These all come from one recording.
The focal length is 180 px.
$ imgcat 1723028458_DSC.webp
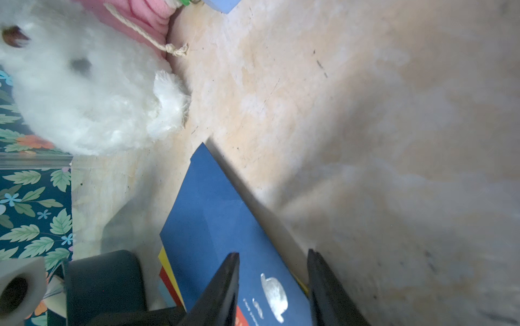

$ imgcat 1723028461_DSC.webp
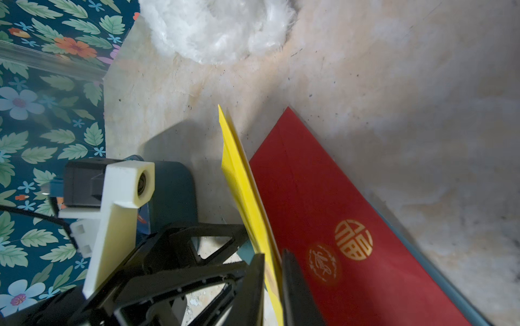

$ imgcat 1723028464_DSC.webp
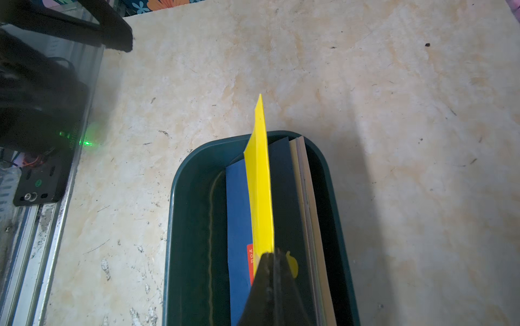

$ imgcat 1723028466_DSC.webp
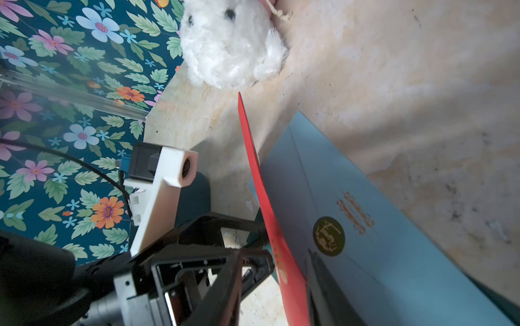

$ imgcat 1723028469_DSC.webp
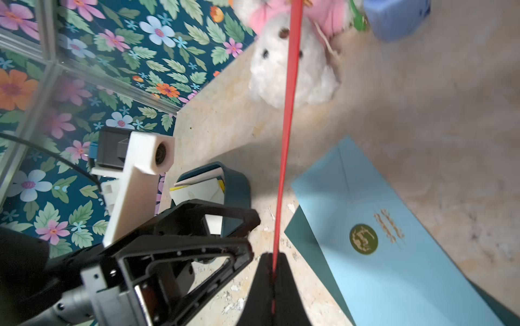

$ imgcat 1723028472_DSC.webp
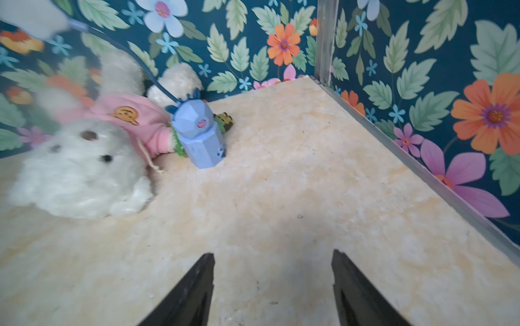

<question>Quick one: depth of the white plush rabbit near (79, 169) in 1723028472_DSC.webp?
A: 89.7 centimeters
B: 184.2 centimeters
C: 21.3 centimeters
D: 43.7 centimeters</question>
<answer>C</answer>
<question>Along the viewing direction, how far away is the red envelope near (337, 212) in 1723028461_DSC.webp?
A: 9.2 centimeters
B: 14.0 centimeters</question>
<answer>B</answer>
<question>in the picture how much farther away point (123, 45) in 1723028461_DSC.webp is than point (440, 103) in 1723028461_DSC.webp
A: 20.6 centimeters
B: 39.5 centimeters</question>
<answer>B</answer>
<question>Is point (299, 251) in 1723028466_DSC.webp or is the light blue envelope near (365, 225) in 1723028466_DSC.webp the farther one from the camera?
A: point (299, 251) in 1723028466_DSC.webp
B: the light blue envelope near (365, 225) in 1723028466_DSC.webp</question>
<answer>A</answer>
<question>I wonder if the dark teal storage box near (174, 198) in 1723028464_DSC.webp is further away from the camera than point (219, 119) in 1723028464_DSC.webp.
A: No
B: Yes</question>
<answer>A</answer>
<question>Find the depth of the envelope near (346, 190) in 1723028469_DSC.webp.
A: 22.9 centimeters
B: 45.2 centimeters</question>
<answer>A</answer>
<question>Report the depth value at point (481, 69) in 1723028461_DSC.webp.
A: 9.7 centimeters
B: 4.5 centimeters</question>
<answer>A</answer>
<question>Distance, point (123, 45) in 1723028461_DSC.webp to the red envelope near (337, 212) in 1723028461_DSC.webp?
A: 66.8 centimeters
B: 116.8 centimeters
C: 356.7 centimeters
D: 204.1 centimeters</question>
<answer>A</answer>
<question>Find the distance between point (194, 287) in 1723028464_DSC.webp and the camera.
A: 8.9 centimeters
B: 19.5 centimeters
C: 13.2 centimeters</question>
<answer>B</answer>
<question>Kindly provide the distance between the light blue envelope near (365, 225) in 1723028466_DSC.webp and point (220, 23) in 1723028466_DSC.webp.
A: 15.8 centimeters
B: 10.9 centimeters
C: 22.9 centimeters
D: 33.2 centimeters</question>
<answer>C</answer>
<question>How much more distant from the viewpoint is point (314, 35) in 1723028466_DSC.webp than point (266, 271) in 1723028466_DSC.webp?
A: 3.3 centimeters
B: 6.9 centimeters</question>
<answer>B</answer>
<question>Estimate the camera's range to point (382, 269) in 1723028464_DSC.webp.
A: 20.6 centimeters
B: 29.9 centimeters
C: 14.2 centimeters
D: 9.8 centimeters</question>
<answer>A</answer>
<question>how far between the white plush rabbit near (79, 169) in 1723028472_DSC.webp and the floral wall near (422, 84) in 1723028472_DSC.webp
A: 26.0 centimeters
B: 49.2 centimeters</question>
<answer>B</answer>
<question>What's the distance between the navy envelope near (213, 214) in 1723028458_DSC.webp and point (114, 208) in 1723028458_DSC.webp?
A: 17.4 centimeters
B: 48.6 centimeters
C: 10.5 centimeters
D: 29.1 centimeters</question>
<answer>D</answer>
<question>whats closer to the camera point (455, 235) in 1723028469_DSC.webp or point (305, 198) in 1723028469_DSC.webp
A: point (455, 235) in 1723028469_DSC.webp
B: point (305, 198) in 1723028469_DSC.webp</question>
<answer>A</answer>
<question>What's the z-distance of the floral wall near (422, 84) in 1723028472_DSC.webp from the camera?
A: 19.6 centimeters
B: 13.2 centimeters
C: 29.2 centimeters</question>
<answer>C</answer>
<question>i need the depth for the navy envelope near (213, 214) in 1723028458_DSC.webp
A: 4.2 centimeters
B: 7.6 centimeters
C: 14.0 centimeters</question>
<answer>C</answer>
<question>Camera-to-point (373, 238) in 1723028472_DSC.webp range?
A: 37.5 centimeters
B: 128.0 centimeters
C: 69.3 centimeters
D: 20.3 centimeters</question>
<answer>D</answer>
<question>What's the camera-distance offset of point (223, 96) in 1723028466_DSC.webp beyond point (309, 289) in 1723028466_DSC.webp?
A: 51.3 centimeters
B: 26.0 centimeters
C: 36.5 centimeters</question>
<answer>B</answer>
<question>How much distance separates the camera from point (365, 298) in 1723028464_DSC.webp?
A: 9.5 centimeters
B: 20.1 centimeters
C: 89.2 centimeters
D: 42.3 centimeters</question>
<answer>B</answer>
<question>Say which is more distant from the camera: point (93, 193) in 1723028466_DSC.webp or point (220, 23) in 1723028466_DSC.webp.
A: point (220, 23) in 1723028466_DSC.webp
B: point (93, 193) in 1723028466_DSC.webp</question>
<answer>B</answer>
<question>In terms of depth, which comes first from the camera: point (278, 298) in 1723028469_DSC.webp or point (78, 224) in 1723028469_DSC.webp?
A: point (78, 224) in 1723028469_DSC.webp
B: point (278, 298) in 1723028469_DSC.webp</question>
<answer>B</answer>
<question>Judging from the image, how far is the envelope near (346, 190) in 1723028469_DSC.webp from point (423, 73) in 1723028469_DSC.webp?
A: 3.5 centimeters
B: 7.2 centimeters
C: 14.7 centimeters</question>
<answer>C</answer>
